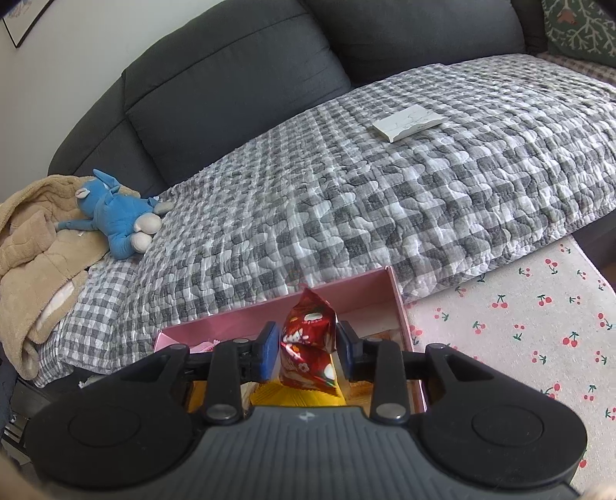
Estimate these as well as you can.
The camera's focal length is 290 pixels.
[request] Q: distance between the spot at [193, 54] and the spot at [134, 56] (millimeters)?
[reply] 330
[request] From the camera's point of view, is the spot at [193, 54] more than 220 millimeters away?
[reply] yes
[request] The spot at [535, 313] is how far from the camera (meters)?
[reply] 0.175
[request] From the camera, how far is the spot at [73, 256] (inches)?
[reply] 22.0
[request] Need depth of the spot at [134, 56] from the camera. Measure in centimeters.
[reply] 63.9
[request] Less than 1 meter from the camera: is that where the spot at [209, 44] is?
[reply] yes
